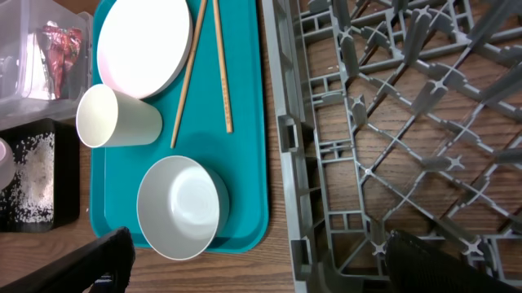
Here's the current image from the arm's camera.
**Which way should the end effector shift to line up with the white cup @ 118,121, left or right?
(a) right
(b) left**
b

**How far ahead, along the approach direction, is the white cup @ 118,121 from the gripper fingers?
(a) 0.43 metres
(b) 0.15 metres
(c) 0.30 metres
(d) 0.21 metres**
d

